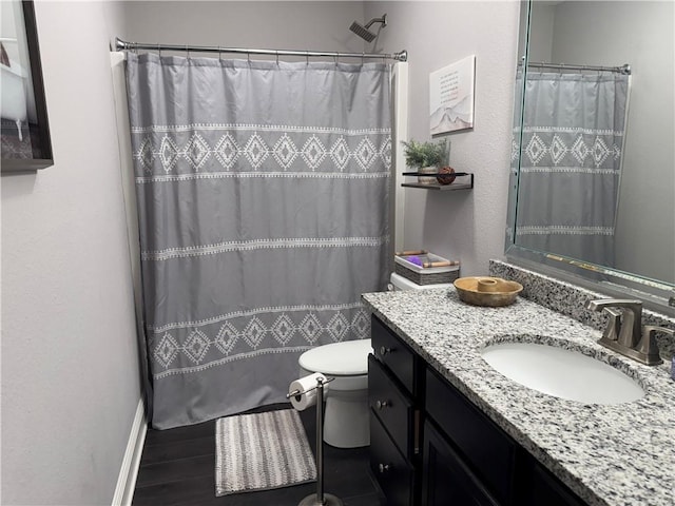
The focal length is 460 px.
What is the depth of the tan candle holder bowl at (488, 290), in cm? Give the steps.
Edge pixels: (453, 285), (523, 289)
Physical size ≈ 23.4 cm
Size in the image = √((523 − 453)² + (289 − 285)²) = 70 px
Depth = focal length × physical size / size in the image = 460 × 23.4 / 70 = 153.8 cm
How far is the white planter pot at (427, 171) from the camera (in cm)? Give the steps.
Edge pixels: (418, 171), (438, 171)
Physical size ≈ 8.4 cm
Size in the image = 438 − 418 = 20 px
Depth = focal length × physical size / size in the image = 460 × 8.4 / 20 = 193.2 cm
